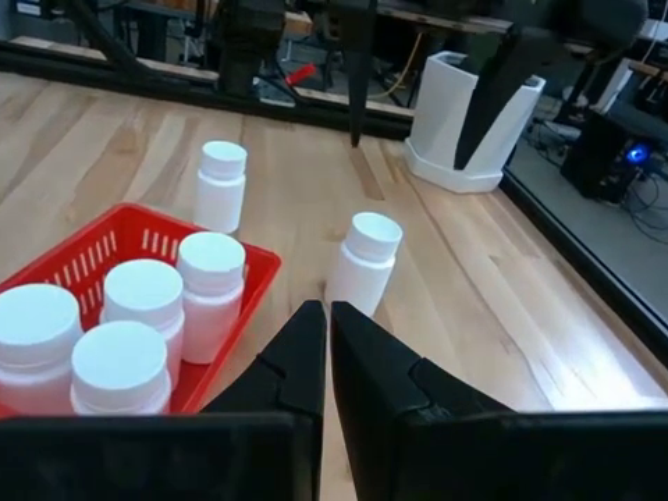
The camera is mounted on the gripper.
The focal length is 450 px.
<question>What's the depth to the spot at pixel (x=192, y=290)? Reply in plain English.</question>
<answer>It's roughly 23.2 centimetres from the lens.</answer>
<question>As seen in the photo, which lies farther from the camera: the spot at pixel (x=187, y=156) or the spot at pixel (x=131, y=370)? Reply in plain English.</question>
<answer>The spot at pixel (x=187, y=156), it's more distant.</answer>
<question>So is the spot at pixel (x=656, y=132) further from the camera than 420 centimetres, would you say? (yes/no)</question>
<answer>No.</answer>
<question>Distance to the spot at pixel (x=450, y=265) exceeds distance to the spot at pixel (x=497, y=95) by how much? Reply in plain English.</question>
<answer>Depth difference is 17.2 centimetres.</answer>
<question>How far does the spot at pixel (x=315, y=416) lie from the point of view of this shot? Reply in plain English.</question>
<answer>Looks like 5.8 centimetres.</answer>
